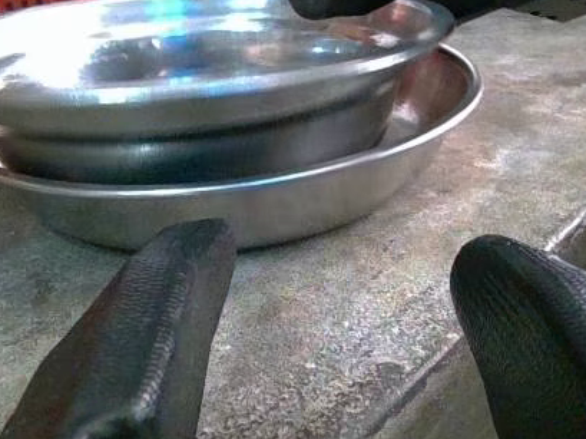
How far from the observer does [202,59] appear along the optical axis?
0.25 metres

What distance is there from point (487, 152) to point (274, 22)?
4.15 inches

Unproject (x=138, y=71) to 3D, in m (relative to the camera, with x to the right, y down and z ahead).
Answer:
(-0.064, -0.061, 0.238)

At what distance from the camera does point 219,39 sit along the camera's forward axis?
0.25 meters

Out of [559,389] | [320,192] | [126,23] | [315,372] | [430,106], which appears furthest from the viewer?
[126,23]

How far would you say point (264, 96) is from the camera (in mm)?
130

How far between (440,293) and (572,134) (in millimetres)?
117

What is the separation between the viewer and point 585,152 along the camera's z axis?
0.669 ft

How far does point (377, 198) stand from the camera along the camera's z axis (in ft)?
0.55

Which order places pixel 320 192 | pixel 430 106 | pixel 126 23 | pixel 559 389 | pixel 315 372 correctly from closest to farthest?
pixel 559 389 < pixel 315 372 < pixel 320 192 < pixel 430 106 < pixel 126 23

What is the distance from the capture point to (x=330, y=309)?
0.453ft

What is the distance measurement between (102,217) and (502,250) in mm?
95

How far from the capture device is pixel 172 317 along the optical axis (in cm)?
7.1

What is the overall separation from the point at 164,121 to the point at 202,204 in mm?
21

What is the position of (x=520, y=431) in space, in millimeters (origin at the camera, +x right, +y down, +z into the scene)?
(31, 29, 81)

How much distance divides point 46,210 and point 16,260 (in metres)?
0.03

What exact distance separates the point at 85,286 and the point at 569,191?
14.5 cm

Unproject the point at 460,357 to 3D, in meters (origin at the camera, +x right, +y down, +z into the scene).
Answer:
(0.037, 0.031, 0.131)

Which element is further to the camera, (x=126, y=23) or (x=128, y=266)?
(x=126, y=23)

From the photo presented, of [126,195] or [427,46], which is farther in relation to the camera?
[427,46]

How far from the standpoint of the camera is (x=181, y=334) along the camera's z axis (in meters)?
0.07

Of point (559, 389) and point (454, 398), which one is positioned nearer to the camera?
point (559, 389)

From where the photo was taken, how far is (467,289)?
10.3cm
